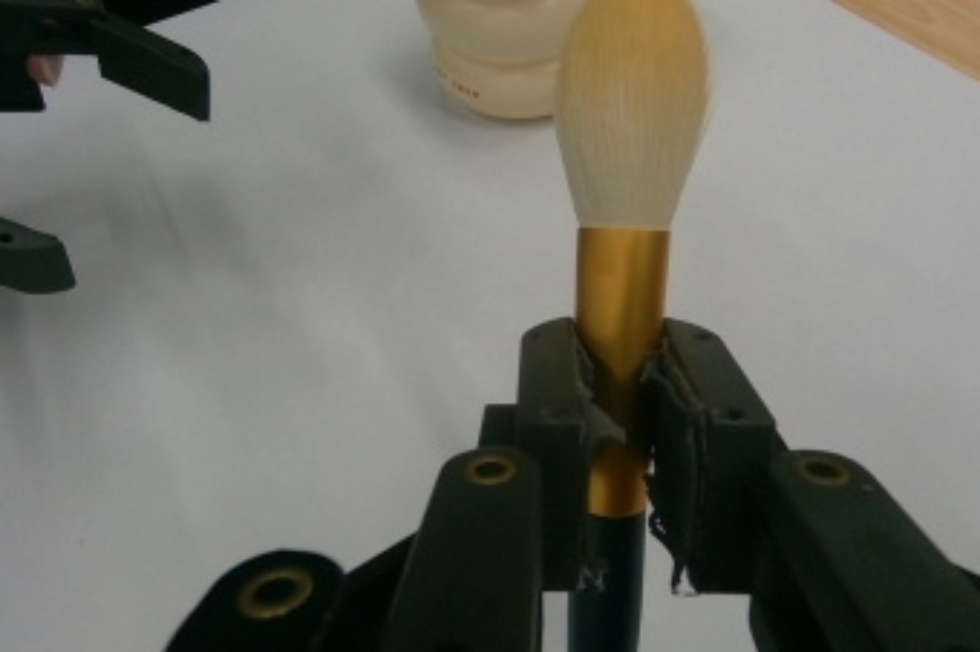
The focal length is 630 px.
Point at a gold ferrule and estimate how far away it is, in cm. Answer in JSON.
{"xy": [621, 252], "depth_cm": 8.5}
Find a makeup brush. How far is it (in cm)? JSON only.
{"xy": [632, 64], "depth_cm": 8.0}
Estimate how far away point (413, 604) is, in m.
0.050
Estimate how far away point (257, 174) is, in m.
0.321
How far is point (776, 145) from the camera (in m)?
0.300
